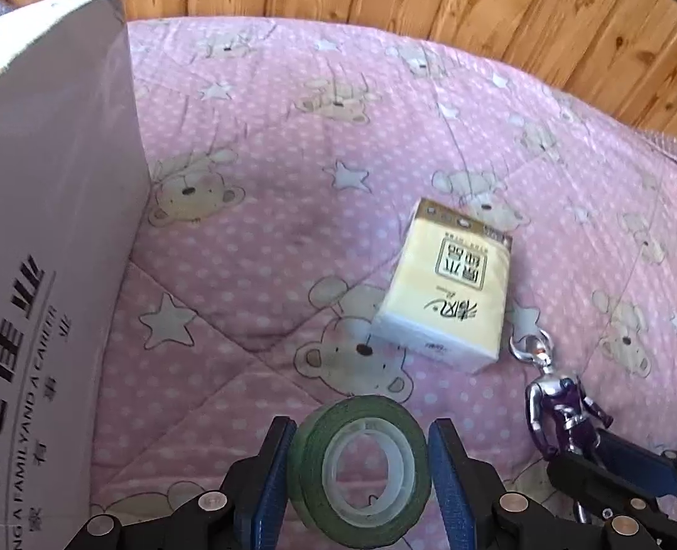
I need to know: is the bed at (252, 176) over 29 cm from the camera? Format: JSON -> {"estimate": false}
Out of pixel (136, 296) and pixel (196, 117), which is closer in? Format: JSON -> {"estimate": "pixel (136, 296)"}
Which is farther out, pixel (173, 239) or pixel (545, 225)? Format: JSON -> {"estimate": "pixel (545, 225)"}
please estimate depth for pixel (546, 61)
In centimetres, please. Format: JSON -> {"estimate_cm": 36.9}
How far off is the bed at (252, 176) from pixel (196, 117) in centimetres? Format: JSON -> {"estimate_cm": 7.6}
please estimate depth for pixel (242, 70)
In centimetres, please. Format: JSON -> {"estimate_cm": 28.0}
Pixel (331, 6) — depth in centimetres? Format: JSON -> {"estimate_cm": 35.1}
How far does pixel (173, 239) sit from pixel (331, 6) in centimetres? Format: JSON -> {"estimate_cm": 33.1}
